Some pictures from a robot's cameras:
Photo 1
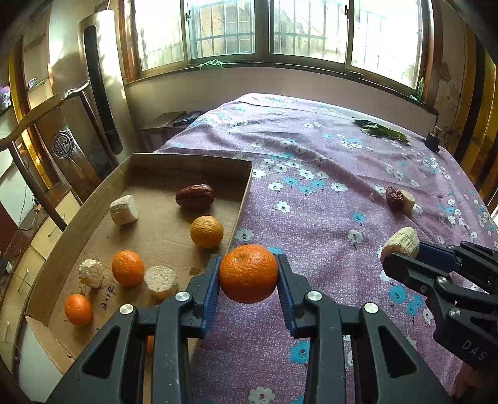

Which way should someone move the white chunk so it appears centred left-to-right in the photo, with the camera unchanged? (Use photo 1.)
right
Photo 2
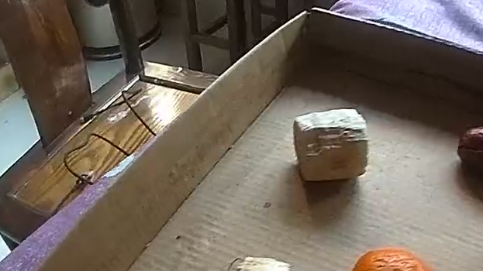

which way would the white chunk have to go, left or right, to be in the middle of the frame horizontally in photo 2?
left
